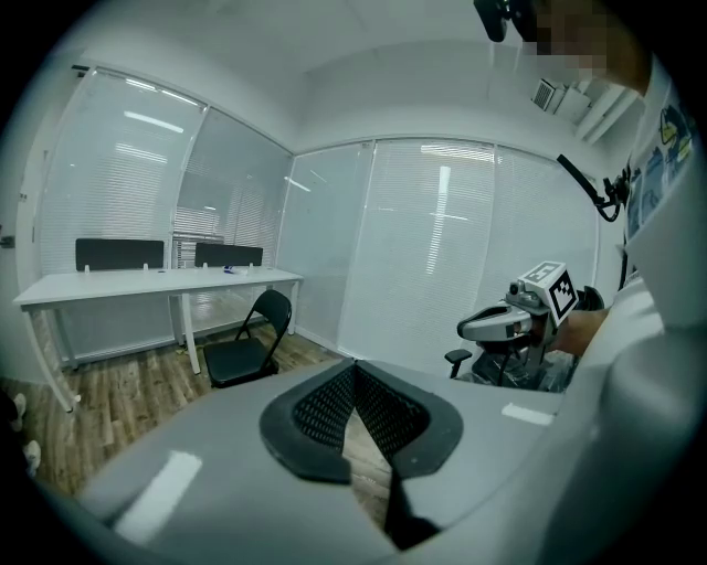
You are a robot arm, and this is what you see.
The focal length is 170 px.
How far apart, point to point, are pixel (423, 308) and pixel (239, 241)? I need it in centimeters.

204 centimetres

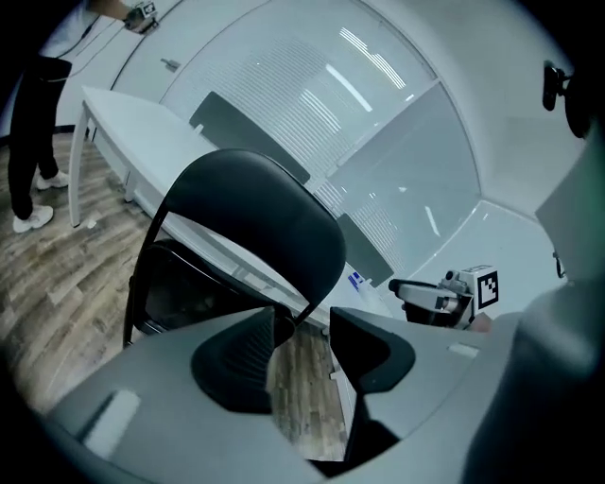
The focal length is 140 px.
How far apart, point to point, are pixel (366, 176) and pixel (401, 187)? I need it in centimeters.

30 centimetres

